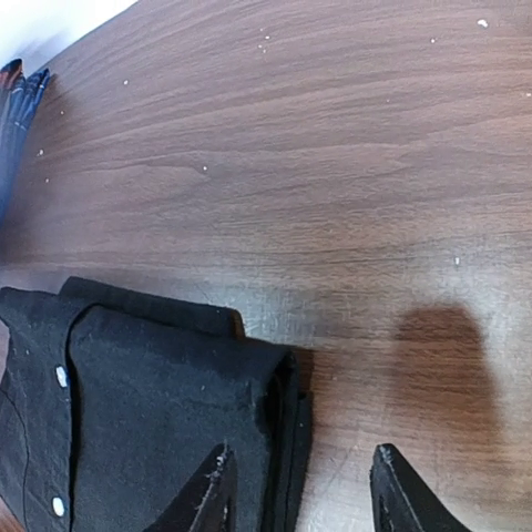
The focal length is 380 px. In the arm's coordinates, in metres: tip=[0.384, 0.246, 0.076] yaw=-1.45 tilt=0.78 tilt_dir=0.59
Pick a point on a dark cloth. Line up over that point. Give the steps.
Dark cloth: pixel (165, 387)
Spot straight below the gripper: (366, 427)
Offset right in the picture: about -0.074 m
Offset up in the picture: about 0.017 m
Picture right, in the arm's axes = (cos(yaw), sin(yaw)) = (cos(-1.45), sin(-1.45)) = (0.121, -0.993)
Picture up, in the arm's axes = (-sin(yaw), cos(yaw)) = (0.993, 0.121)
Move = offset right * picture right + offset up * picture up = -0.074 * (0.121, -0.993) + 0.017 * (0.993, 0.121) = (0.008, 0.076) m
Target = tip + move = (0.384, 0.246) + (0.008, 0.076) = (0.392, 0.322) m
Length of the move = sqrt(0.008^2 + 0.076^2) = 0.076 m
Lined up before moving (within 0.02 m)? 0.076 >= 0.02, so no
